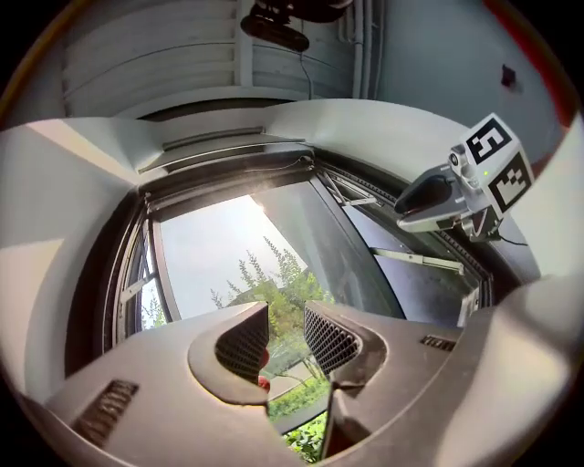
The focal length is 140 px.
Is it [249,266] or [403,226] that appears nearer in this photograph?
[403,226]

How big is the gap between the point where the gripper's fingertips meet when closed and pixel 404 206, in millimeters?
208

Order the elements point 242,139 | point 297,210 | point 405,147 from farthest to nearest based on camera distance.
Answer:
point 242,139, point 297,210, point 405,147

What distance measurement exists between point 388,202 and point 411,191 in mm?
226

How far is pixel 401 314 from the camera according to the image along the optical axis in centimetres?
41.2

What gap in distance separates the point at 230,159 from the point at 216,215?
207 mm

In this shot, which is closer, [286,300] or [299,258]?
[286,300]

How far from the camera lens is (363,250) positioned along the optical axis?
50.8 cm

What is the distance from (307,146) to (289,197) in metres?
0.300

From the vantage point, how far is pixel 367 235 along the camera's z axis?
19.83 inches

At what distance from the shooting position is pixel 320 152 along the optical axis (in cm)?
57.3

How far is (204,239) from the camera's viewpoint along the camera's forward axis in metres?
0.394

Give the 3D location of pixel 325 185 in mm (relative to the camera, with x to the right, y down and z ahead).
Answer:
(151, -211, 580)

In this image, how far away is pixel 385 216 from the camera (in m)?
0.421

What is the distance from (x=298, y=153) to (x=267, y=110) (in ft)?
2.155

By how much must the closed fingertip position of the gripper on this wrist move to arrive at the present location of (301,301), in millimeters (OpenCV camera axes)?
(24, 153, 282)

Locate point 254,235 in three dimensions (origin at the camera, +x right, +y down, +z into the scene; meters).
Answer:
(-0.122, 0.008, 0.445)

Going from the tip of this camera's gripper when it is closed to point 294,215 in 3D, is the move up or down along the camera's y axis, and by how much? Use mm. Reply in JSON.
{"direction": "up", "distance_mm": 121}

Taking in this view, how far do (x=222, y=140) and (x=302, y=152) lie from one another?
54.9cm

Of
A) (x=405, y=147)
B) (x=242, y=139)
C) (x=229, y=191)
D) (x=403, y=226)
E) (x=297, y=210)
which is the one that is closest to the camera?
(x=403, y=226)

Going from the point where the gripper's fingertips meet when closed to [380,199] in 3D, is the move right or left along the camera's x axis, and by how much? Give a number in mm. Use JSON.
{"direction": "right", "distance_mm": 279}

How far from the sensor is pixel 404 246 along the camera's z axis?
1.279 feet

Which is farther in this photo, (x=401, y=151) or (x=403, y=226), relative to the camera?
(x=401, y=151)

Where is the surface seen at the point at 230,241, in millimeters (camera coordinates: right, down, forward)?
(-192, 25, 415)

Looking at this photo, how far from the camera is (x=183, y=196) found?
14.96 inches

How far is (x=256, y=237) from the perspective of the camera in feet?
1.461

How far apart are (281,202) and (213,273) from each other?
34.7cm
